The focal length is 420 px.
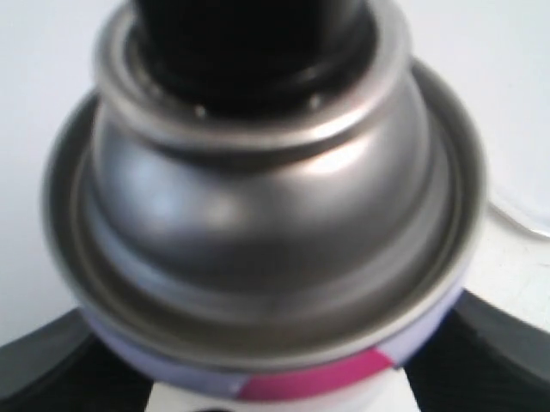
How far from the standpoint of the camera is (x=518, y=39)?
0.31m

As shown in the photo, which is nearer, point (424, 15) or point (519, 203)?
point (519, 203)

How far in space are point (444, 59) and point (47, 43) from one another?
0.952ft

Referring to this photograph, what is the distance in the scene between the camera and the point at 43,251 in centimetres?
24.3

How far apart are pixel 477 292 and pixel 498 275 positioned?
0.64 inches

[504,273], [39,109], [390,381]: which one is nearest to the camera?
[390,381]

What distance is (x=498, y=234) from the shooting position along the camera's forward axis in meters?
0.24

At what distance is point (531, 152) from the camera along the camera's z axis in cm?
26.9

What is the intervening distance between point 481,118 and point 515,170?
41 millimetres

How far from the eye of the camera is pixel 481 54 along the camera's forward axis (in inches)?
12.10

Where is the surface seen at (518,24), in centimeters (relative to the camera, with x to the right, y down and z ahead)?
(18.3, -12.3, 32.1)

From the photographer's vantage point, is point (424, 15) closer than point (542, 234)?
No

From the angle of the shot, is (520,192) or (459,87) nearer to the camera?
(520,192)

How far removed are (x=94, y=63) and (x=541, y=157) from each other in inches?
11.74

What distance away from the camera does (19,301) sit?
230mm

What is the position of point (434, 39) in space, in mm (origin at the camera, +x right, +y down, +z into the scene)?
(118, -110, 314)

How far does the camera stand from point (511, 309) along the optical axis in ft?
0.74

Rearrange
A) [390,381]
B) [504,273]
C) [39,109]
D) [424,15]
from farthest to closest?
[424,15] → [39,109] → [504,273] → [390,381]

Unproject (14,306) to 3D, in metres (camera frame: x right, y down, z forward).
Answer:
(-0.139, 0.063, 0.229)

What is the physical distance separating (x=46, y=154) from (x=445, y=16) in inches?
11.82

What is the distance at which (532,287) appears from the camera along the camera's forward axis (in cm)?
23.2

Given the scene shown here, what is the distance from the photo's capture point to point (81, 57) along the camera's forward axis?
1.019 feet

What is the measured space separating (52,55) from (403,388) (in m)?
0.31
